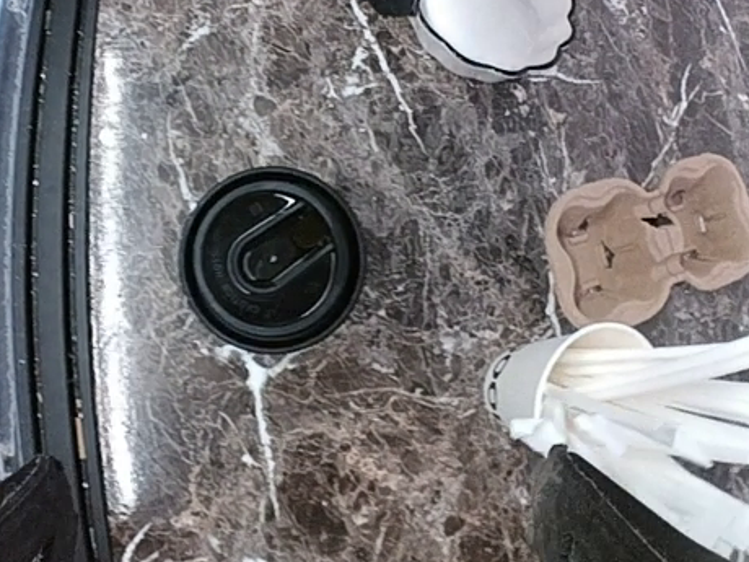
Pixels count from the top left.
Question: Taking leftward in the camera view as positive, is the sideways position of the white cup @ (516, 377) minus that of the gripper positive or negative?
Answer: Negative

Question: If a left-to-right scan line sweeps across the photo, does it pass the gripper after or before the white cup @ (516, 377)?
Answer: Before

